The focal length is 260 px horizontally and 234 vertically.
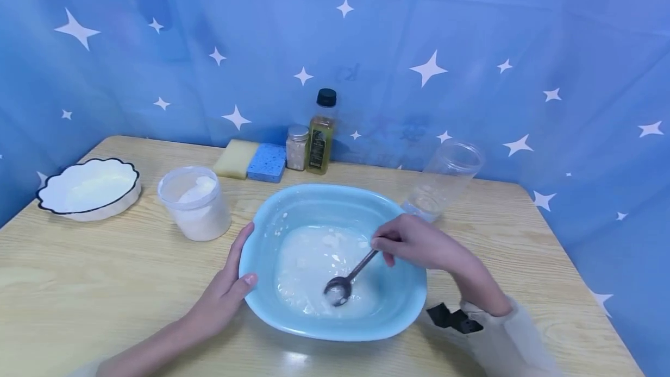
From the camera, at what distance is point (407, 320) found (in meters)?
0.298

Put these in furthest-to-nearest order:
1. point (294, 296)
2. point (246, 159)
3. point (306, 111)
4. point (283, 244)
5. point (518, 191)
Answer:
point (518, 191) → point (246, 159) → point (306, 111) → point (283, 244) → point (294, 296)

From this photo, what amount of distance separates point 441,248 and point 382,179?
32.0 centimetres

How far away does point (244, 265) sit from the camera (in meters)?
0.317

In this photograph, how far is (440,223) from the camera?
20.72 inches

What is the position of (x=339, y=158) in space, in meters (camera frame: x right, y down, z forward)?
(0.011, -0.077, 0.602)

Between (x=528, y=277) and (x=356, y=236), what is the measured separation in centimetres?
31.5

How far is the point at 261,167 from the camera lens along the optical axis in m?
0.529

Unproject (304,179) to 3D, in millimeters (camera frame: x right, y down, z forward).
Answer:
(-66, -22, 554)

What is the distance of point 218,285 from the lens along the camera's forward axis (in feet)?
1.013

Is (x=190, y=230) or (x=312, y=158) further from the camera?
(x=312, y=158)

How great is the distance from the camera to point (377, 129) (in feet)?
1.756

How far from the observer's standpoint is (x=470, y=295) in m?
0.288

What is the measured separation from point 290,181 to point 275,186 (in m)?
0.035

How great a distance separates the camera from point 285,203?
0.409 meters

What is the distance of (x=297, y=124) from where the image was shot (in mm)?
520

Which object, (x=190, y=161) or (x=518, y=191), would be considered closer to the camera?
(x=190, y=161)

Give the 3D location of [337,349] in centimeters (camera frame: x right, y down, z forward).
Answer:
(0.3, 24.0, 34.3)

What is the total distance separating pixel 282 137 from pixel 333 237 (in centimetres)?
26.6

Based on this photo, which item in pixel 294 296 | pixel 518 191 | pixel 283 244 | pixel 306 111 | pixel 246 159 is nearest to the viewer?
pixel 294 296

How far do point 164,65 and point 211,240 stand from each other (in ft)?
1.232

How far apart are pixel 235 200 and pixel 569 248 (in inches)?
28.24

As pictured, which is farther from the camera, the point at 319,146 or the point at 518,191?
the point at 518,191
